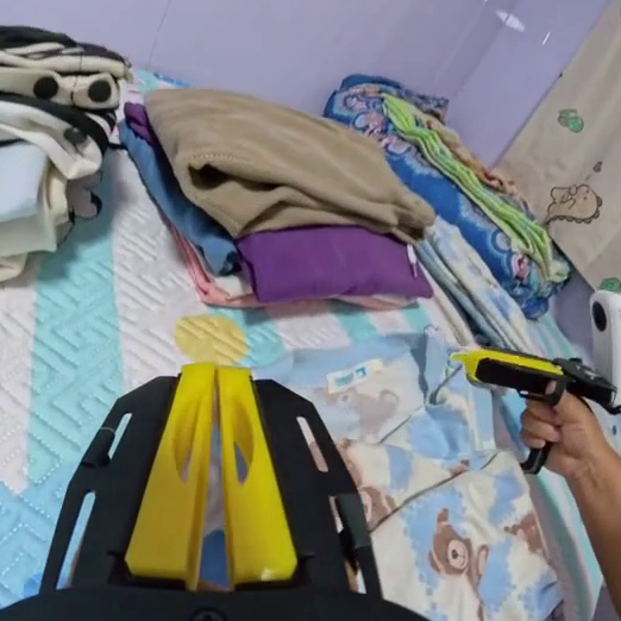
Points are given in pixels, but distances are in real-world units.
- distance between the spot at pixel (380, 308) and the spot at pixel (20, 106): 0.36 meters
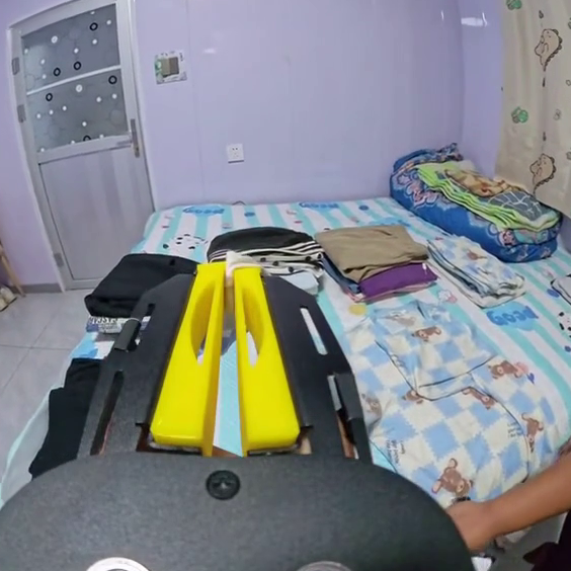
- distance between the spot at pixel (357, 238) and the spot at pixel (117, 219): 1.33 meters
